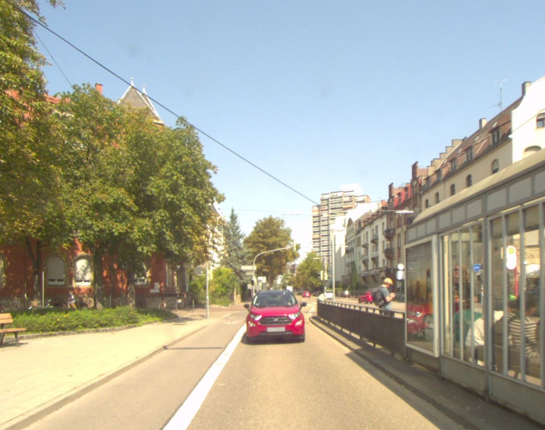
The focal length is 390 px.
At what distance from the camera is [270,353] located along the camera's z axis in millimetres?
10179

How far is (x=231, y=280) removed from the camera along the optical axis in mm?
42825

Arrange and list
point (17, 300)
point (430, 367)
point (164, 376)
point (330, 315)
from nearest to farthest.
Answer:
point (430, 367)
point (164, 376)
point (330, 315)
point (17, 300)

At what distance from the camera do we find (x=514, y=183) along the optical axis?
4701 millimetres

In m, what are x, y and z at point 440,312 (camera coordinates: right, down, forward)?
(2.50, 1.47, 5.75)

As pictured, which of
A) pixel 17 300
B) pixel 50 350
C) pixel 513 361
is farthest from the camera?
pixel 17 300

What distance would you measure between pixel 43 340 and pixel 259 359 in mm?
6942

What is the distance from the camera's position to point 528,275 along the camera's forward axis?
392 centimetres

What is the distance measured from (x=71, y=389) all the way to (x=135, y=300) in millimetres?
25657

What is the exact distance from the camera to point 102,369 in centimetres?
777

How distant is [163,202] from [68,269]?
18311 mm

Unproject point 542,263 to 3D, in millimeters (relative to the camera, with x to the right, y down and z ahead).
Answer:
(2494, 466, 3689)

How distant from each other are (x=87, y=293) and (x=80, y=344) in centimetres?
2282

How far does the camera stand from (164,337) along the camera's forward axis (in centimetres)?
1336

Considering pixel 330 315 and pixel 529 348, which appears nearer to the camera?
pixel 529 348

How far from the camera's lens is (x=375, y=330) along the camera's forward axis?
9.14 meters

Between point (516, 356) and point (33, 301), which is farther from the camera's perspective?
point (33, 301)

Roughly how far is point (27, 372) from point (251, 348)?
559 cm

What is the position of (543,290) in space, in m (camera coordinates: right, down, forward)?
(2.49, 0.70, 3.62)

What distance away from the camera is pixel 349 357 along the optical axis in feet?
30.0

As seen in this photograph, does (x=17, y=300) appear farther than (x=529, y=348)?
Yes

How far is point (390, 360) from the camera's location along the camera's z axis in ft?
26.7

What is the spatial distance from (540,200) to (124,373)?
7.57 metres
